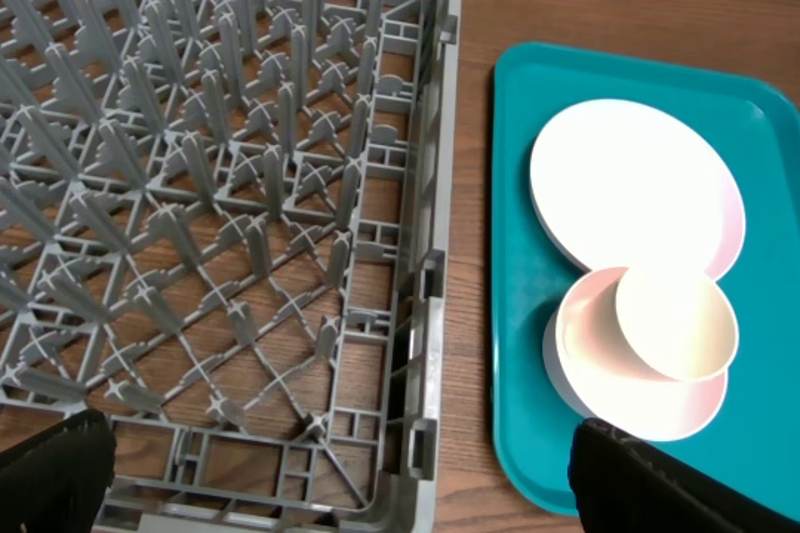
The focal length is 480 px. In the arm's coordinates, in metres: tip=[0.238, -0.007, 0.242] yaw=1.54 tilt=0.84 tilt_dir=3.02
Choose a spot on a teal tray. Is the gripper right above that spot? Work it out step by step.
Teal tray: at (751, 450)
Going straight down, the gripper lands at: (302, 453)
Error right in the picture ≈ 0.332 m
Error up in the picture ≈ 0.003 m
Picture right, in the arm's axes = (cos(yaw), sin(yaw)) = (cos(1.54), sin(1.54)) = (0.031, 1.000)
Picture up, in the arm's axes = (-sin(yaw), cos(yaw)) = (-1.000, 0.031)
Move = error right × picture right + error up × picture up = 0.332 × (0.031, 1.000) + 0.003 × (-1.000, 0.031) = (0.007, 0.332) m
New position = tip + move = (0.238, -0.007) + (0.007, 0.332) = (0.245, 0.325) m
Length of the move = √(0.007² + 0.332²) = 0.332 m
Lined up (within 0.02 m)? 0.332 ≥ 0.02, so no
